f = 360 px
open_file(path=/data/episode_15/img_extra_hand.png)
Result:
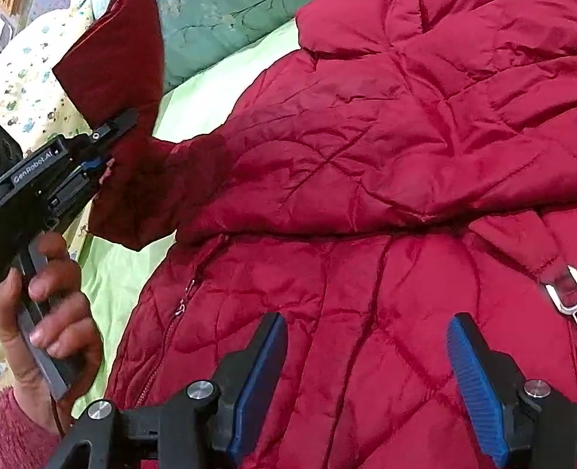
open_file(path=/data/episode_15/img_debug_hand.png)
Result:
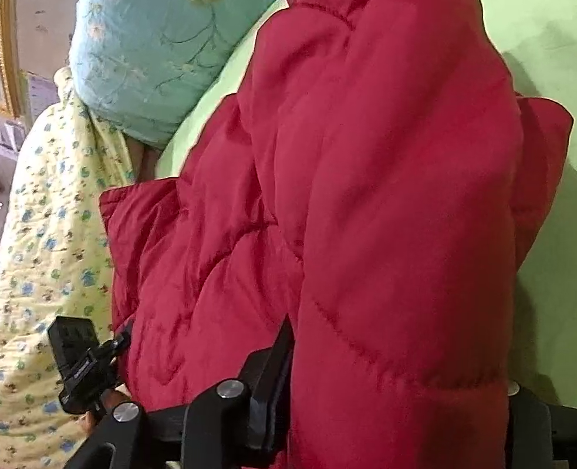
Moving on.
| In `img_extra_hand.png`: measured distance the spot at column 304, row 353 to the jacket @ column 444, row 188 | 128 millimetres |
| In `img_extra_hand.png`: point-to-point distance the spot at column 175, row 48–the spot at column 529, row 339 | 745 millimetres |
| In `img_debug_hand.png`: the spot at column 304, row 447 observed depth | 71 millimetres |
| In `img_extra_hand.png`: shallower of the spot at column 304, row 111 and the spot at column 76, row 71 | the spot at column 76, row 71 |
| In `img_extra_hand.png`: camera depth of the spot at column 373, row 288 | 200 millimetres |
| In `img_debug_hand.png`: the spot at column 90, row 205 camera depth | 760 millimetres |
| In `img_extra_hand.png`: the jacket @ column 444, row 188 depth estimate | 186 millimetres |
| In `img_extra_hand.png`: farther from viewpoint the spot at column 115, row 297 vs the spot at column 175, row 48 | the spot at column 175, row 48 |
